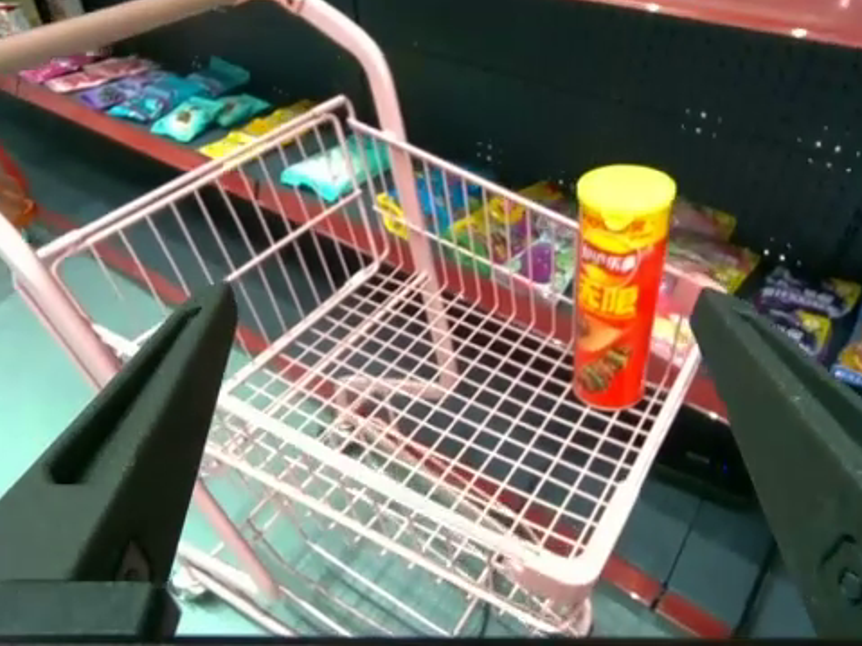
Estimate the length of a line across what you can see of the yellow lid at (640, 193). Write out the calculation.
Actual size ≈ 6.9 cm
Opposite edges: (579, 198), (675, 191)
Size in the image = √((675 − 579)² + (198 − 191)²) = 96 px
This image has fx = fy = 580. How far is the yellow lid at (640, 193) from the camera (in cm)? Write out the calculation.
Depth = focal length × actual size ÷ size in the image = 580 × 6.9 ÷ 96 = 41.7 cm
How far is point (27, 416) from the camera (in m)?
1.406
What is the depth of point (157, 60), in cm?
147.6
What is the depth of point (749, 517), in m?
0.977
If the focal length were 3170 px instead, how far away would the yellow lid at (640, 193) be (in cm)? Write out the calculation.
Depth = focal length × actual size ÷ size in the image = 3170 × 6.9 ÷ 96 = 227.8 cm
